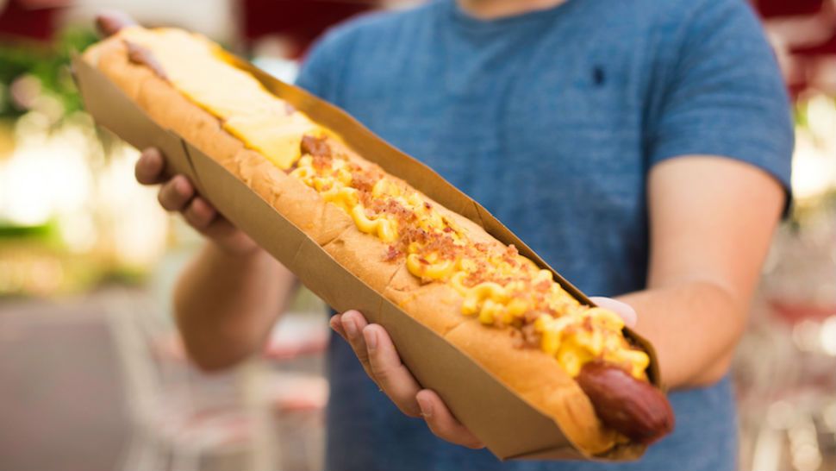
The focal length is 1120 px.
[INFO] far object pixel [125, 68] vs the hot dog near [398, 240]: pixel [125, 68]
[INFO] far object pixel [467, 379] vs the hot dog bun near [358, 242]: the hot dog bun near [358, 242]
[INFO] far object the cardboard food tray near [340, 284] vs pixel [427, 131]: pixel [427, 131]
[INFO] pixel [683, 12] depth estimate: 85.1 centimetres
